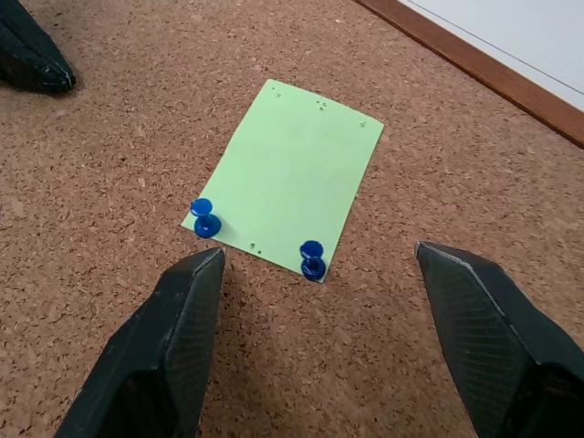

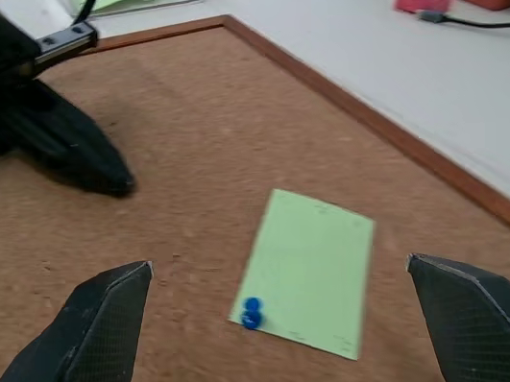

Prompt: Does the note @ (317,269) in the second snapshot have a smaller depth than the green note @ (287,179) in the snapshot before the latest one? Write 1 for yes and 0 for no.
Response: 0

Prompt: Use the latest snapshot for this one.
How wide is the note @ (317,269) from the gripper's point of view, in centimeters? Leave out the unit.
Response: 5.1

